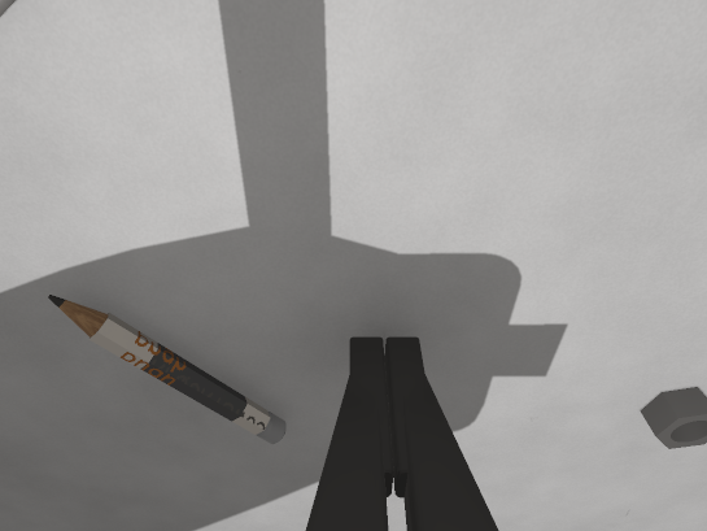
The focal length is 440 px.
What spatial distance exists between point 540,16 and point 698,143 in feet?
0.156

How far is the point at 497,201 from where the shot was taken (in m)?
0.107

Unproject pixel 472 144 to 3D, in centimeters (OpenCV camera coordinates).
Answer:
(2.6, -2.6, 9.8)

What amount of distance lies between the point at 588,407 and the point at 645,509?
96 mm

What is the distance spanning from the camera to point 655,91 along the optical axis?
0.093 meters

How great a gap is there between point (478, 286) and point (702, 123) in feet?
0.195

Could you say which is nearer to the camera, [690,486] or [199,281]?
[199,281]

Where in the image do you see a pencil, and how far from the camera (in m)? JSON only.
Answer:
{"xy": [173, 370], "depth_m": 0.132}

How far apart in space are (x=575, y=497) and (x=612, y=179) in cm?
16.1

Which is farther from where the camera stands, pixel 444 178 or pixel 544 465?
pixel 544 465

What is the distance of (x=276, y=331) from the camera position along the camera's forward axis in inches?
5.22

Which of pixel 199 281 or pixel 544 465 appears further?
pixel 544 465

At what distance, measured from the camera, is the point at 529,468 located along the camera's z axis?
0.184 metres

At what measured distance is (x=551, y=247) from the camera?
116 millimetres

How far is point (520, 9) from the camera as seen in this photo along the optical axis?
83 millimetres

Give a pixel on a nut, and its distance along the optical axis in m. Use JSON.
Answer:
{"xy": [680, 412], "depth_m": 0.147}

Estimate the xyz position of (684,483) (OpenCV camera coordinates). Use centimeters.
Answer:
(14.1, 9.3, 19.3)

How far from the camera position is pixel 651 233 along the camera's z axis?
0.114 metres

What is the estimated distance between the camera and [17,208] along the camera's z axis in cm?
10.5
